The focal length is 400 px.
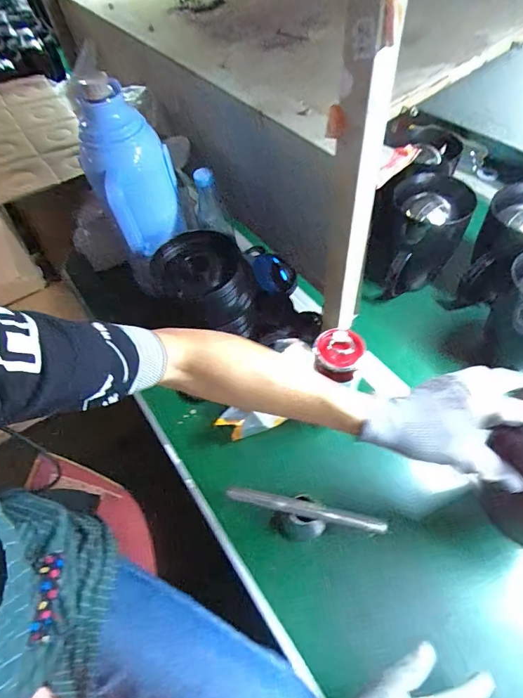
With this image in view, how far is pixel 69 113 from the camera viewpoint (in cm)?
79.5

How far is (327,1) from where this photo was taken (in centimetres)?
68.9

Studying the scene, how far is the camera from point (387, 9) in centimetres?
31.7

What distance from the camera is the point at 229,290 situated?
0.577 m

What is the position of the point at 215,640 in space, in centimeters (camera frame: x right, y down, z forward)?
(-5.1, 32.7, 45.1)

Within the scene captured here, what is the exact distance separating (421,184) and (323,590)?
25.90 inches

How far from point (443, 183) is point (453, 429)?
54.9 centimetres

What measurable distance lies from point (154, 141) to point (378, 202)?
0.383 m

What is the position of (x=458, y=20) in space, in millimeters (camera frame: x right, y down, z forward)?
(389, -650, 795)

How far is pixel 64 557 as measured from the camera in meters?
0.475

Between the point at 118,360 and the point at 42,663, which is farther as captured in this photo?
the point at 42,663

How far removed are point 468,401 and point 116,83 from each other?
58.4cm

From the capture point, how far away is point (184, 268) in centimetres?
61.2

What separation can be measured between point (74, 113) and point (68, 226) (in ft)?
0.751

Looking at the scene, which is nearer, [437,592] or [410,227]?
[437,592]

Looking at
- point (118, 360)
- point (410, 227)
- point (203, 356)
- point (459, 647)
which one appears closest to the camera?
point (118, 360)

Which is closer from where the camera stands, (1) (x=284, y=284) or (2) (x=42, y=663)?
(2) (x=42, y=663)

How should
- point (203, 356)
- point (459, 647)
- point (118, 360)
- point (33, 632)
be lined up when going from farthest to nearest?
1. point (459, 647)
2. point (33, 632)
3. point (203, 356)
4. point (118, 360)

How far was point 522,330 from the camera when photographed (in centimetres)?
60.1

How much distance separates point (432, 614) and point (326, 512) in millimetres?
175

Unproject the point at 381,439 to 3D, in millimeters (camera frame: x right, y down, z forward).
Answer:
(115, 87, 384)

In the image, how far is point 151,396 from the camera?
0.657 meters

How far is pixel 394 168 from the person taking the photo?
0.465 meters
